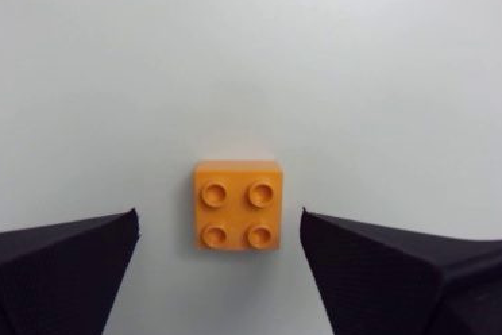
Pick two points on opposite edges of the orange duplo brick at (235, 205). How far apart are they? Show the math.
True span: about 3.1 cm
Opposite edges: (194, 205), (281, 205)
Span in pixels = 281 - 194 = 87 px
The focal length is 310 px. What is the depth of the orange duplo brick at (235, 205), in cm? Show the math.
Distance = focal length * true span / span in pixels = 310 * 3.1 / 87 = 11.0 cm
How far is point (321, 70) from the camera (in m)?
0.12
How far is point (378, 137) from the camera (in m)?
0.12
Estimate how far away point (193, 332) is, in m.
0.14
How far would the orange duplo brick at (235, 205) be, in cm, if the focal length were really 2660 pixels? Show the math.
Distance = focal length * true span / span in pixels = 2660 * 3.1 / 87 = 94.8 cm
